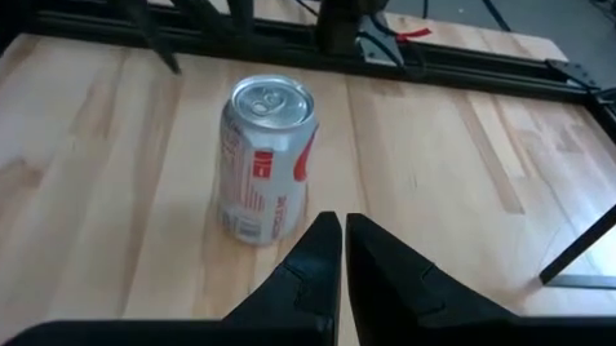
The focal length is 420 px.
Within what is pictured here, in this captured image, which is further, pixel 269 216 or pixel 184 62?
pixel 184 62

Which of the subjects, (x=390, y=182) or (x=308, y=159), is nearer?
(x=308, y=159)

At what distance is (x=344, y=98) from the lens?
486 mm

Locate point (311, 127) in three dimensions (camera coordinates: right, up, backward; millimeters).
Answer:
(3, 30, -269)

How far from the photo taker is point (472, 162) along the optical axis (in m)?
0.45

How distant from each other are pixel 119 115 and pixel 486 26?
269.5 cm

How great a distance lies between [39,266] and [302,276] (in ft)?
0.96

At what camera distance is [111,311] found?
281 mm

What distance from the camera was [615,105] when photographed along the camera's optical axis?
557 mm

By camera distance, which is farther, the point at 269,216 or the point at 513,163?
the point at 513,163

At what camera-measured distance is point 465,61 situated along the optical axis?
571mm

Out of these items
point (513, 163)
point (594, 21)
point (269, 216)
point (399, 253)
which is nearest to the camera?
point (399, 253)

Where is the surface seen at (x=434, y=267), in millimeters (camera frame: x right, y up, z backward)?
(23, -17, -75)

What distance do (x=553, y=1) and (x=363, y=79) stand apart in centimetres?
338.0

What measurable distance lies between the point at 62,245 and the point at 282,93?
19.5cm

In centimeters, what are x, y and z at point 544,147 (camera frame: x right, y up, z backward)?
(28.1, 3.0, -49.2)

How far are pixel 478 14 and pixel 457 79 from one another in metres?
2.52

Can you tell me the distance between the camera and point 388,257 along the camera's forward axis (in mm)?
79

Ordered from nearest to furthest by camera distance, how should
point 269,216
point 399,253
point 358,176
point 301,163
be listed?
point 399,253 → point 301,163 → point 269,216 → point 358,176

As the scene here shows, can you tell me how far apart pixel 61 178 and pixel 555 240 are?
17.57 inches

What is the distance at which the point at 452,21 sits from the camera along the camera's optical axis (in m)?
2.56

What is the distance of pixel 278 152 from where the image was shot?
263 mm

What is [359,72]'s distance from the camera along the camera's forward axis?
51.8cm
